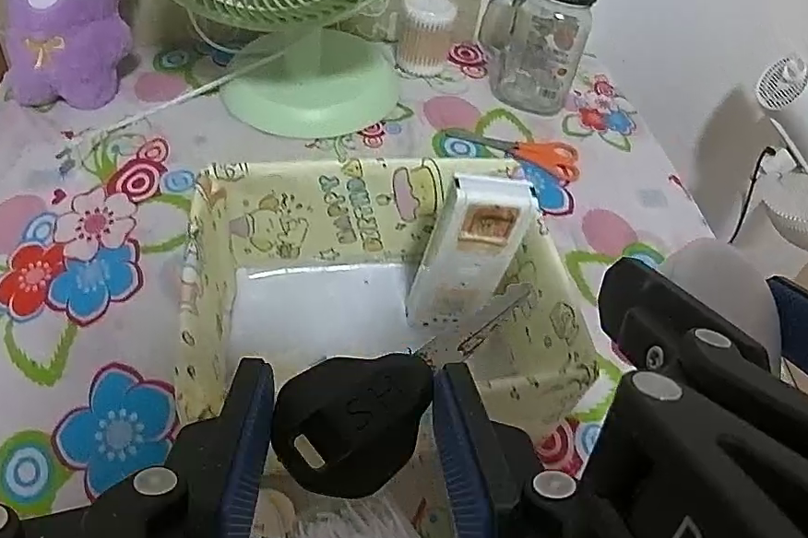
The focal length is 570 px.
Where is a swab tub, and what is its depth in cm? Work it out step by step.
Pixel: (427, 32)
Endpoints: (397, 30), (452, 39)
Apparent size = √((452 - 397)² + (39 - 30)²) = 56 px
Actual size ≈ 5.6 cm
Depth = focal length × actual size / apparent size = 570 × 5.6 / 56 = 57.0 cm
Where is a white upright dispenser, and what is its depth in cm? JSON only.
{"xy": [471, 249], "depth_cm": 29.7}
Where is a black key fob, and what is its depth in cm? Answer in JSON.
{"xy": [351, 424], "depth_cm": 11.4}
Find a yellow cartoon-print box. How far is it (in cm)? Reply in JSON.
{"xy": [324, 175], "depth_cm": 33.0}
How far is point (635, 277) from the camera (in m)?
0.114
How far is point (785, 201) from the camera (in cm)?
63.2
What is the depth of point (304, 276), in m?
0.381
